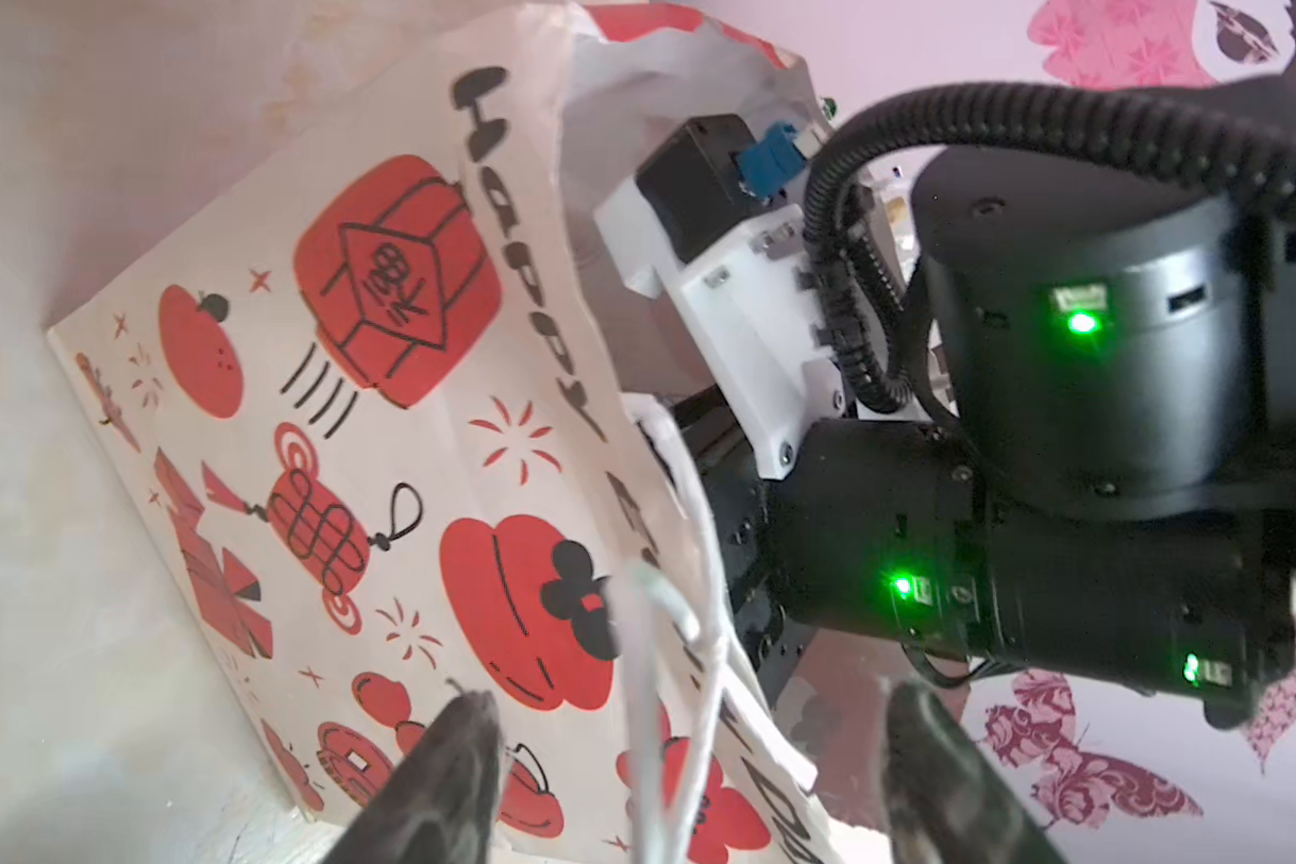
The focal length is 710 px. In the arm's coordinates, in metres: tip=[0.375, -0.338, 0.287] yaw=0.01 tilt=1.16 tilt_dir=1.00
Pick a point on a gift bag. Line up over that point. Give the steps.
Gift bag: at (344, 376)
Where the gripper would land: (60, 695)
Offset right in the image: about -0.002 m
Offset up in the image: about 0.071 m
Image right, in the arm's axes = (cos(yaw), sin(yaw)) = (cos(0.01), sin(0.01)) = (1.000, 0.010)
Image up, in the arm's axes = (-sin(yaw), cos(yaw)) = (-0.010, 1.000)
Move = offset right * image right + offset up * image up = -0.002 * (1.000, 0.010) + 0.071 * (-0.010, 1.000) = (-0.003, 0.071) m
Goal = tip + move = (0.375, -0.338) + (-0.003, 0.071) = (0.372, -0.267) m
Length of the move = sqrt((-0.003)^2 + 0.071^2) = 0.071 m
Already lined up (within 0.02 m)? 0.071 >= 0.02, so no
